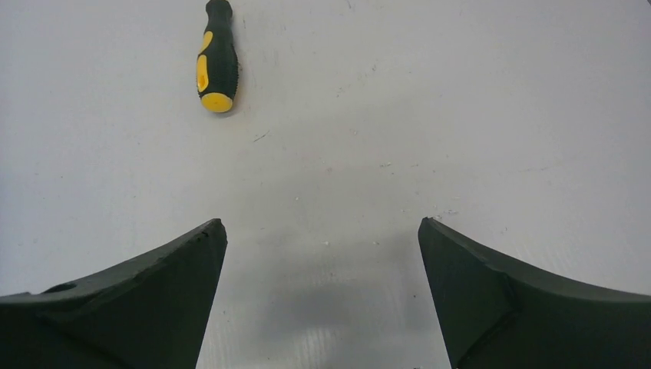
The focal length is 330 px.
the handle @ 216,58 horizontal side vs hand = left
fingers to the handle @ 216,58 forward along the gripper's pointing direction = 13.8 cm
